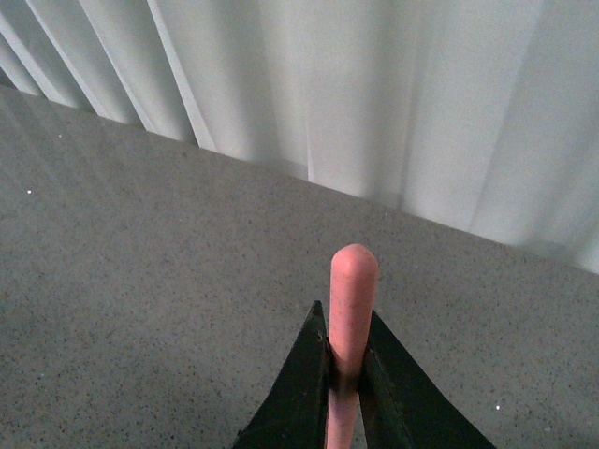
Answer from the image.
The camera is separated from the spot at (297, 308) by 16 inches.
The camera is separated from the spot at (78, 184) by 22 inches.
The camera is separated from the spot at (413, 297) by 15 inches.
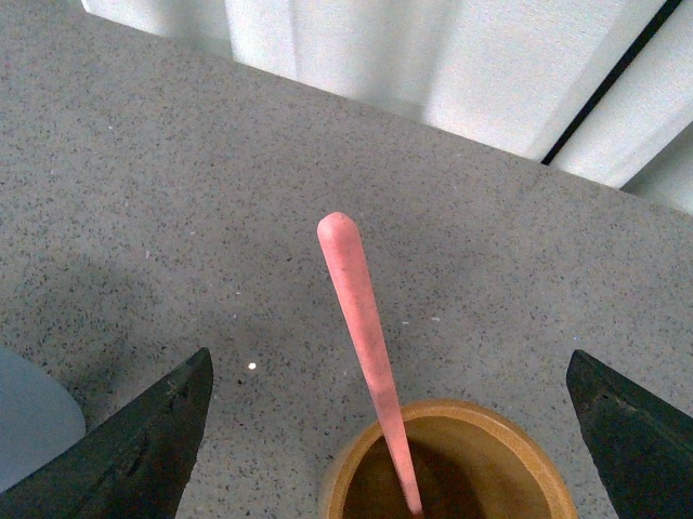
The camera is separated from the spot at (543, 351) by 12 inches.
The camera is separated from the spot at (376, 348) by 4 inches.
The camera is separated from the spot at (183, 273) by 12 inches.
